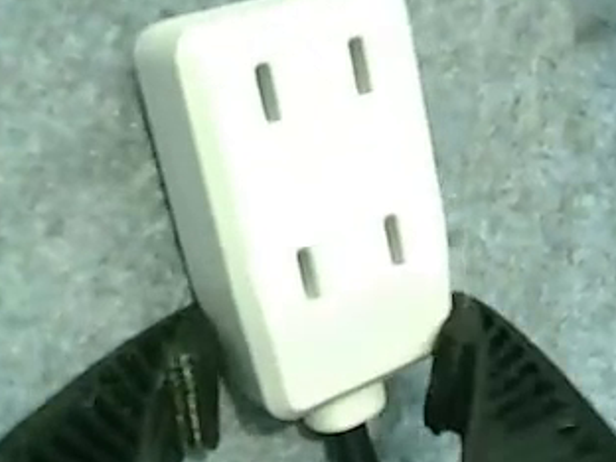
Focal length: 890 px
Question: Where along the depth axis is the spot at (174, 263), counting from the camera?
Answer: around 14.4 cm

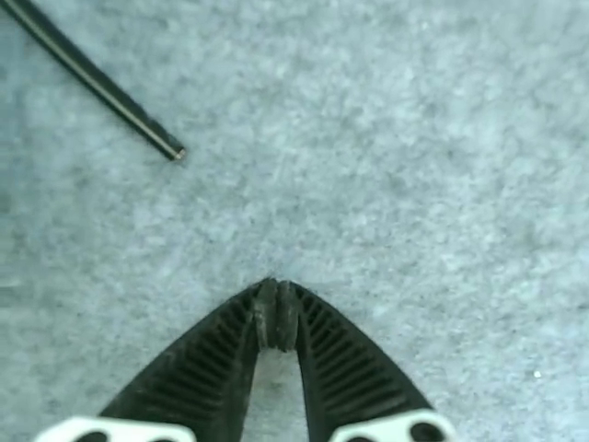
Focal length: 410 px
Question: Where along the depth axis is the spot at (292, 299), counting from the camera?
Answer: around 12.2 cm

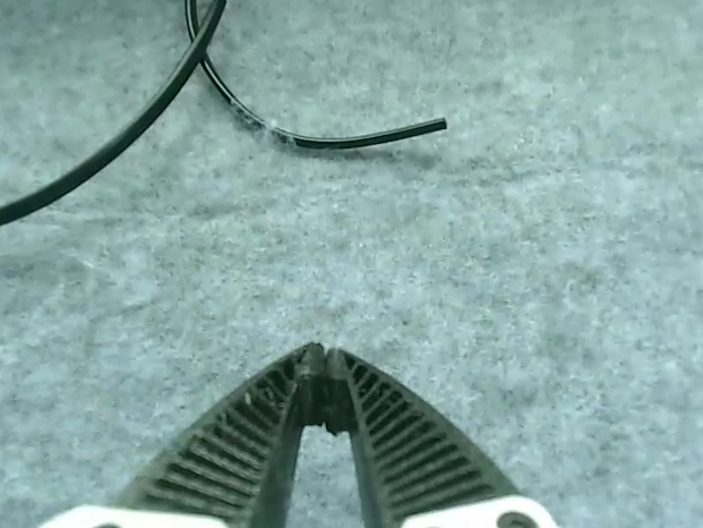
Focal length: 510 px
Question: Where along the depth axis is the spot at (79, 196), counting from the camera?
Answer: around 17.5 cm

